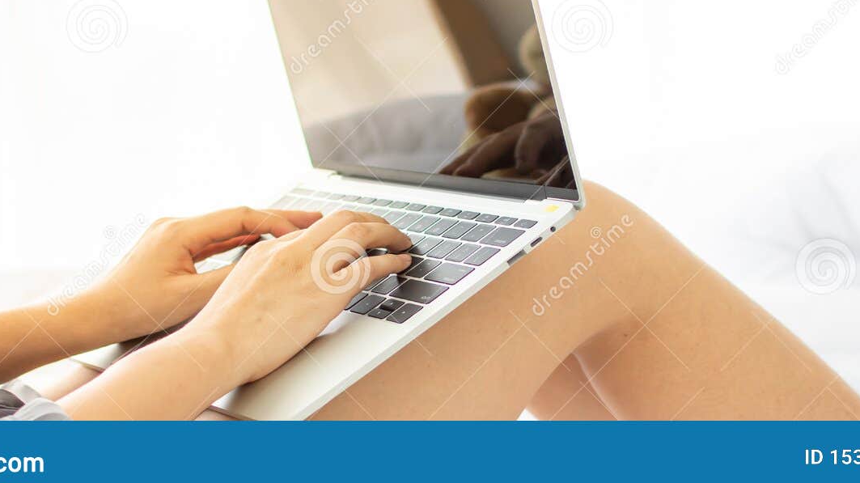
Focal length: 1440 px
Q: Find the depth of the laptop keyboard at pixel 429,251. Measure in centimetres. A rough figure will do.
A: 88 cm
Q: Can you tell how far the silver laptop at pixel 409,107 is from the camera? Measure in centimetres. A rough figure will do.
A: 97 cm
